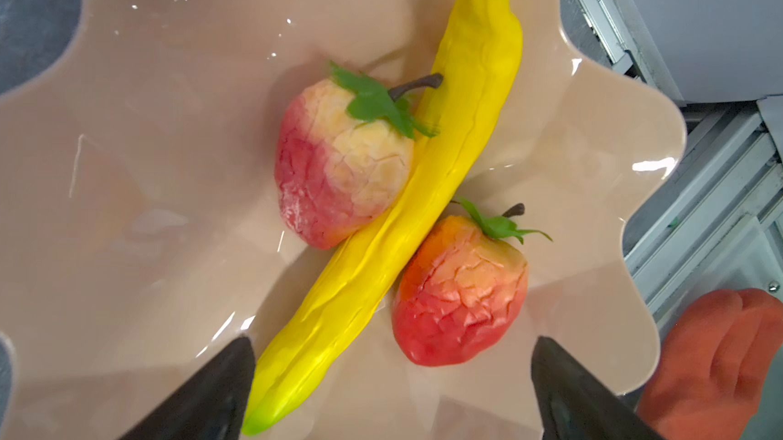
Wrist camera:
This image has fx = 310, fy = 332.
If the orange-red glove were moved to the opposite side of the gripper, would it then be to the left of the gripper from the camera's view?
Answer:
yes
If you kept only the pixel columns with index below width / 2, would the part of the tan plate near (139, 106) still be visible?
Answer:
yes
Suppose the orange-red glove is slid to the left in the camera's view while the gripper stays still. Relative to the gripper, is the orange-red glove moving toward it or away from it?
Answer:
toward it
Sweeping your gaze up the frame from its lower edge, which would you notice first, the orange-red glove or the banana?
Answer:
the orange-red glove
